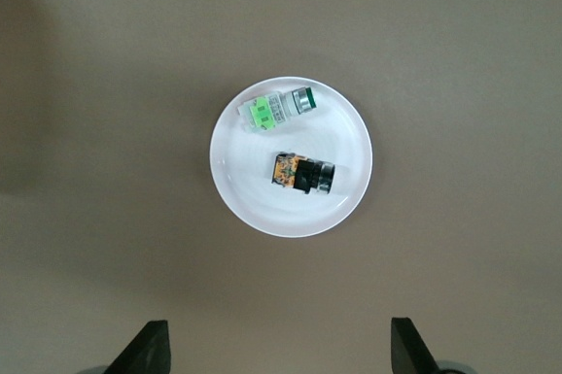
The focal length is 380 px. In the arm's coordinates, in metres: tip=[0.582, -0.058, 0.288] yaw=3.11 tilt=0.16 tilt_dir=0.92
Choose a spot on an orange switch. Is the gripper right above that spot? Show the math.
Orange switch: pixel (302, 173)
Spot straight below the gripper: (314, 185)
Error right in the image: about -0.012 m
Error up in the image: about 0.014 m
Image right, in the arm's axes = (cos(yaw), sin(yaw)) = (cos(3.11), sin(3.11)) = (-1.000, 0.032)
Image up, in the arm's axes = (-sin(yaw), cos(yaw)) = (-0.032, -1.000)
Move = error right * image right + error up * image up = -0.012 * (-1.000, 0.032) + 0.014 * (-0.032, -1.000) = (0.012, -0.014) m
Goal = tip + move = (0.582, -0.058) + (0.012, -0.014) = (0.594, -0.072) m
Length of the move = sqrt(0.012^2 + (-0.014)^2) = 0.018 m
Lined up (within 0.02 m)? 0.018 < 0.02, so yes
